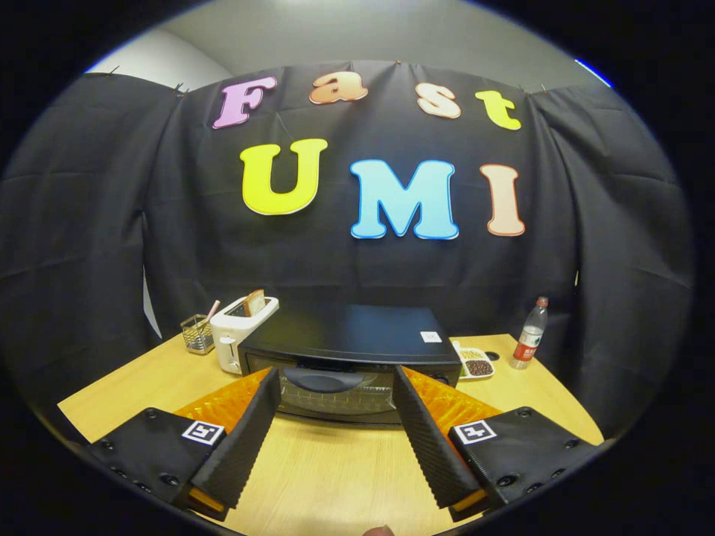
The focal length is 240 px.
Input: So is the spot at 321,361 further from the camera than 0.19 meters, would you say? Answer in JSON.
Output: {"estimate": true}
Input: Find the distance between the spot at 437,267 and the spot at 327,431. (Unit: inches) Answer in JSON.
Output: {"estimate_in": 26.9}
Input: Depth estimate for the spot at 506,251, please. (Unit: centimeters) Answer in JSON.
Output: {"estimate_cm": 81.5}
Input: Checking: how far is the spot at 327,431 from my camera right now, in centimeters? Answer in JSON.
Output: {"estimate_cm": 31.4}
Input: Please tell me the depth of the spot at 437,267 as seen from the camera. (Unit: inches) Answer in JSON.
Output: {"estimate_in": 32.6}
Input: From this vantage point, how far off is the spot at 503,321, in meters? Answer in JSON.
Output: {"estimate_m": 0.845}
